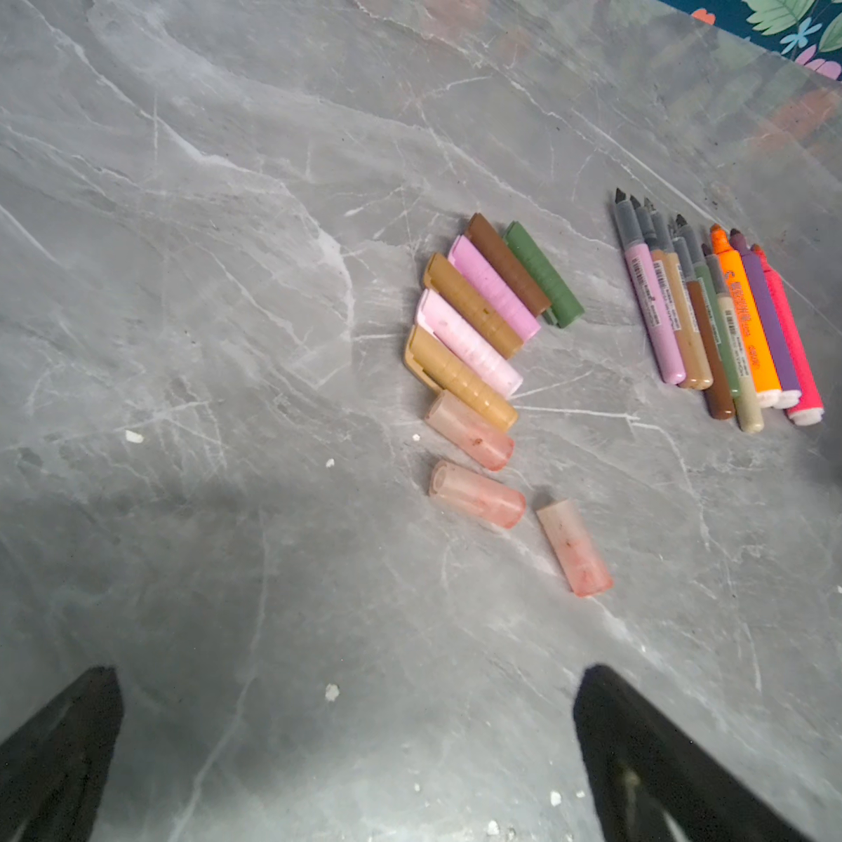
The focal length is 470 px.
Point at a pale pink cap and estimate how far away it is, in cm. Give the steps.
Position in the image: (466, 258)
Edge pixels: (453, 244), (533, 335)
Size in the image = sqrt((533 - 453)**2 + (335 - 244)**2) = 121 px
Actual size ~ 5.6 cm
Depth = focal length * actual size / size in the image = 470 * 5.6 / 121 = 21.8 cm
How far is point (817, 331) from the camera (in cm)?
33.3
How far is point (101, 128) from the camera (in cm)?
19.7
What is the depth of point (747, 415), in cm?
26.5
